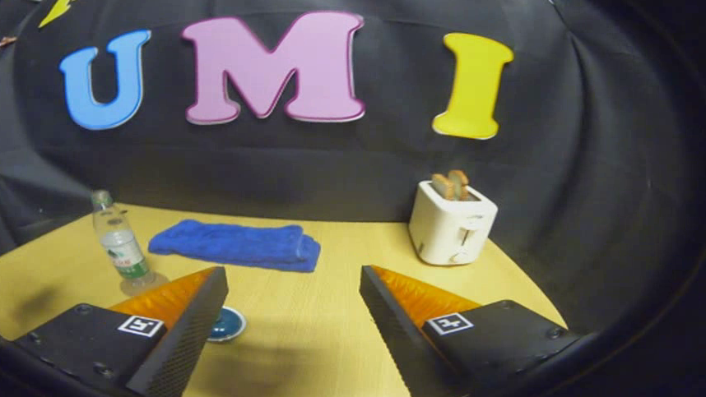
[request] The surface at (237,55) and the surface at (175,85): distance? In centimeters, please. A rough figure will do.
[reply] I get 16 centimeters.
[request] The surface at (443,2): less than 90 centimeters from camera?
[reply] Yes
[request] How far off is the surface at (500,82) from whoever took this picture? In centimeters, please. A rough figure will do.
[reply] It's about 51 centimeters away.
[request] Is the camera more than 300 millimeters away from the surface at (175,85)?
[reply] Yes
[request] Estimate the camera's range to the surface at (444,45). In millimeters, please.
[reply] 468 millimeters or so.
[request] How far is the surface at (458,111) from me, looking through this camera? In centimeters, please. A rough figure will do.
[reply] It's about 54 centimeters away.
